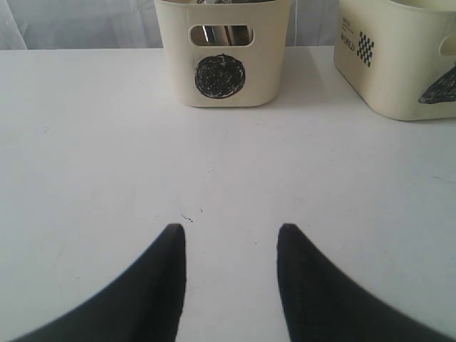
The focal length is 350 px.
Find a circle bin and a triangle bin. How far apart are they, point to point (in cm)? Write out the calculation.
Circle bin: at (222, 53), depth ~ 43.9 cm
Triangle bin: at (399, 64), depth ~ 41.6 cm
Offset in the image plane ~ 20.9 cm
Depth offset = 43.9 - 41.6 = 2.3 cm
Straight-line distance = sqrt(offset in the image plane**2 + depth offset**2) = sqrt(20.9**2 + 2.3**2) = 21.0 cm
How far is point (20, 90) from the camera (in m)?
0.562
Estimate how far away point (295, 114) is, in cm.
48.6
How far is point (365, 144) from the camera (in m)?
0.425
